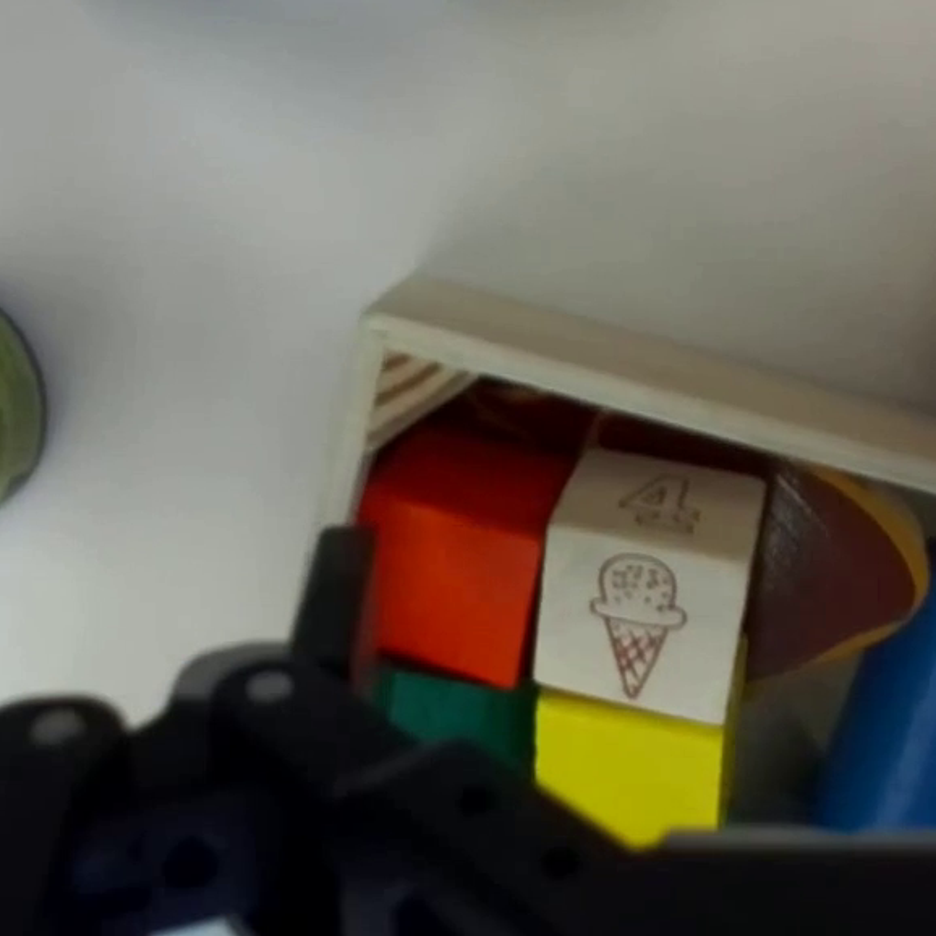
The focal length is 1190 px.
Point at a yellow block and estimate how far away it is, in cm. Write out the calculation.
Location: (630, 768)
Edge pixels: (535, 758), (724, 792)
Span in pixels = sqrt((724 - 535)^2 + (792 - 758)^2) = 192 px
True span ≈ 3.0 cm
Depth = focal length * true span / span in pixels = 1190 * 3.0 / 192 = 18.6 cm
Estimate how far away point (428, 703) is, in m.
0.19
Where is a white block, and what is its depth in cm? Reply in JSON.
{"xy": [640, 582], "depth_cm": 17.6}
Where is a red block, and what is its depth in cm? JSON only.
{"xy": [454, 549], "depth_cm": 18.1}
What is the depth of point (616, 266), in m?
0.21
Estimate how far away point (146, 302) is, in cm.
21.8
